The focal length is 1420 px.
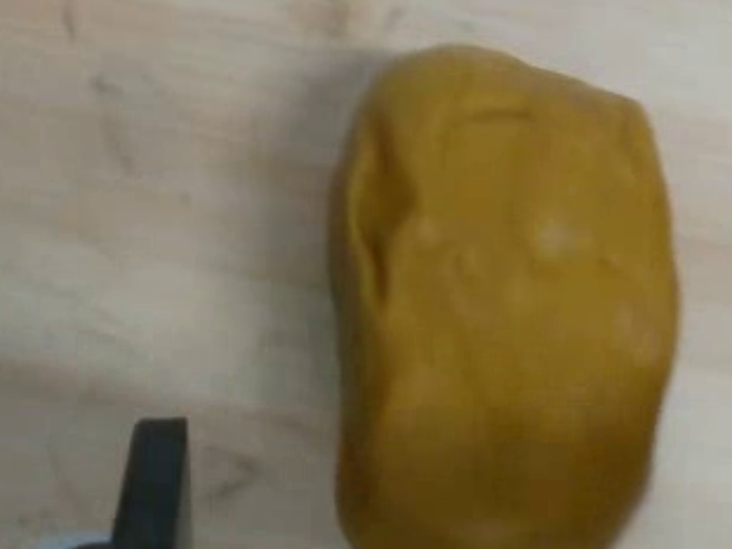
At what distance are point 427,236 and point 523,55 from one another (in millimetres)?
75

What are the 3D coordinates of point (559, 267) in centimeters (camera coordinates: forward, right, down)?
(21.6, 2.9, -0.1)

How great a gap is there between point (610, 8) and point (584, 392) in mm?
97

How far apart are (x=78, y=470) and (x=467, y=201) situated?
8.8 cm

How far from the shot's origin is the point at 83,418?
25.3 cm

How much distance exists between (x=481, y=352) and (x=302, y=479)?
59mm

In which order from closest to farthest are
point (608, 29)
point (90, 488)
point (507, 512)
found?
1. point (507, 512)
2. point (90, 488)
3. point (608, 29)

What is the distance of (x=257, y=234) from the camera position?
0.863 feet

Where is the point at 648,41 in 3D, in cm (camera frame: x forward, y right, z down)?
(28.1, 5.4, -4.5)

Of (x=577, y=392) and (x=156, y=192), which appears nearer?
(x=577, y=392)

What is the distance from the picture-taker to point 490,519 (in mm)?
211

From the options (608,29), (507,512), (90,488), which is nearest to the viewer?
(507,512)

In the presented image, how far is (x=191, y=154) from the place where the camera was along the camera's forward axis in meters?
0.26

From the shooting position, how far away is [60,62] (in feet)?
0.86

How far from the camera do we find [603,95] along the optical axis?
0.24m

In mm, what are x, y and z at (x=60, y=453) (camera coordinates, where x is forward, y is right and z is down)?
(251, -55, 32)

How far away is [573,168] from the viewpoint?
0.22 m

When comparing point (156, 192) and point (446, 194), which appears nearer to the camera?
point (446, 194)

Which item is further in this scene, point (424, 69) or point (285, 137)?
point (285, 137)

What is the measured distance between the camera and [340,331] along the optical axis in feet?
0.74

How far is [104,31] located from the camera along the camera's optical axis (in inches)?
10.45

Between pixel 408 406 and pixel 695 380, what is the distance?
0.08 metres
